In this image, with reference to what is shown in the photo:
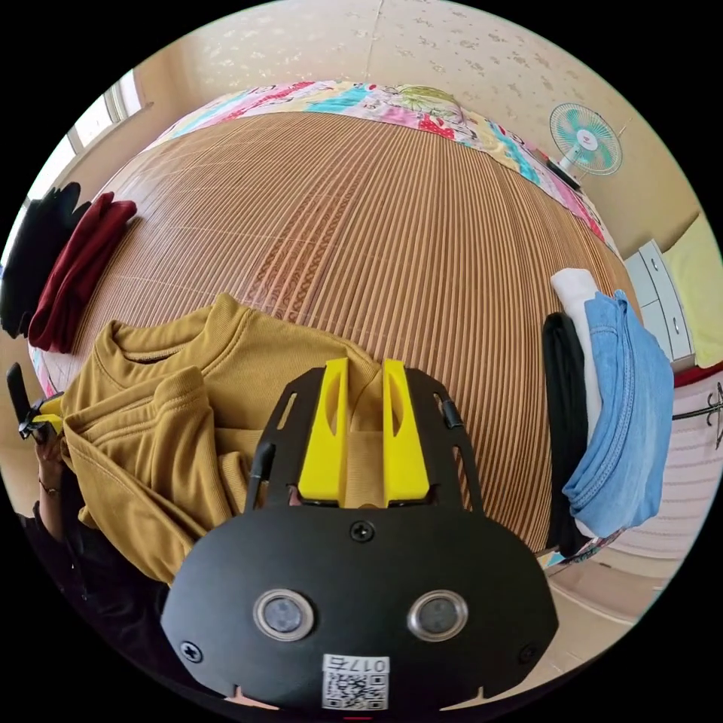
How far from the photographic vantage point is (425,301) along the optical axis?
0.658 feet

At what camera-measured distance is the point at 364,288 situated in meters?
0.196

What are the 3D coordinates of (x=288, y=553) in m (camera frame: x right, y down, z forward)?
(-0.018, 0.045, 0.038)

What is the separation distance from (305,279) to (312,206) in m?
0.117

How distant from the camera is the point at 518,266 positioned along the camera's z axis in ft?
0.767

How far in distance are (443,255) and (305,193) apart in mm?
200

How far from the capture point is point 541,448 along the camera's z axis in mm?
190

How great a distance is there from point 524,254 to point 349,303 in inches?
11.63

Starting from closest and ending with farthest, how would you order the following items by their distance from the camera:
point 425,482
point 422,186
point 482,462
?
point 425,482
point 482,462
point 422,186

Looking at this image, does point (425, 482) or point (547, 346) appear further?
point (547, 346)

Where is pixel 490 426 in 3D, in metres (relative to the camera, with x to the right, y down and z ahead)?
(0.127, 0.057, 0.184)

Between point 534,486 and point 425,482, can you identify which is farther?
point 534,486

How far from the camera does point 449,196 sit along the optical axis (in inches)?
9.72

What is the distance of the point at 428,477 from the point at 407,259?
213mm

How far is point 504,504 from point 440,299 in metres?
0.232

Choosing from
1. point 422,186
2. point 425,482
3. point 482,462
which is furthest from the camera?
point 422,186

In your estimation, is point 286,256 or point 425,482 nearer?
point 425,482

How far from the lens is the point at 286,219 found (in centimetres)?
20.4

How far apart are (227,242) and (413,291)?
0.719 ft

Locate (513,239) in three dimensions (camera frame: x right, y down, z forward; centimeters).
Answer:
(23.5, -20.2, 24.3)

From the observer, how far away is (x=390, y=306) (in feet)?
0.638

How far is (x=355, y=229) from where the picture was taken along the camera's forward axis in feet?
0.697

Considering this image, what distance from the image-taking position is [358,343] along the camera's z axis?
18.4 centimetres
